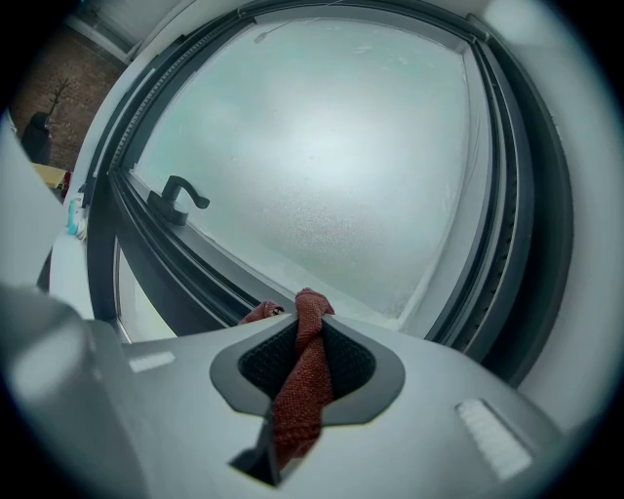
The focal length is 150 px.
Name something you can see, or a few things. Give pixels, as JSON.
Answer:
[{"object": "cloth", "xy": [300, 385]}]

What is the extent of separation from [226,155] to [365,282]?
0.265 meters

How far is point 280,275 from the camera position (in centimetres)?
17.3

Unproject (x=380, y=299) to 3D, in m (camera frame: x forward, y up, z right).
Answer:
(0.155, -0.064, 0.080)

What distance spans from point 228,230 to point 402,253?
8.69 inches

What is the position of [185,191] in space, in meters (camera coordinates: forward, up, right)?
(0.202, 0.092, -0.217)

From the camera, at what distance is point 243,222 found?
0.595 feet

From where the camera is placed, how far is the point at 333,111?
6.45 inches

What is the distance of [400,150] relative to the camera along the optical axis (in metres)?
0.152

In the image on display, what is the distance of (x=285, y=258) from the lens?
0.566 feet

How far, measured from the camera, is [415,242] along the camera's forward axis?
0.492 ft

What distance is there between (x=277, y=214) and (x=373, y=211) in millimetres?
114

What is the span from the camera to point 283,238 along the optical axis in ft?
0.568

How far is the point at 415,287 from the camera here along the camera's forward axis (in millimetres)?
147

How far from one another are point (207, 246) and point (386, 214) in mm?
226

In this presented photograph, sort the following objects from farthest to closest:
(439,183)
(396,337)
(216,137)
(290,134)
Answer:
1. (216,137)
2. (290,134)
3. (439,183)
4. (396,337)

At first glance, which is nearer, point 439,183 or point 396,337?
point 396,337

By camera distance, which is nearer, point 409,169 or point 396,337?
point 396,337
